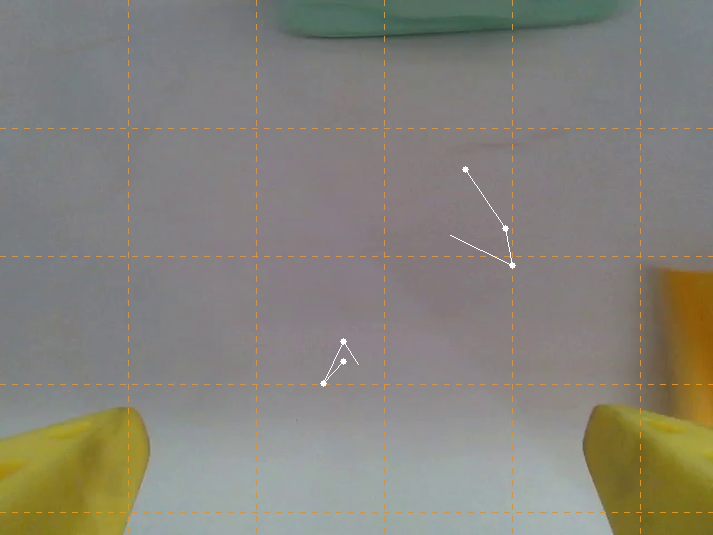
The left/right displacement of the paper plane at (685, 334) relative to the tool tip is 15.4 cm to the right.
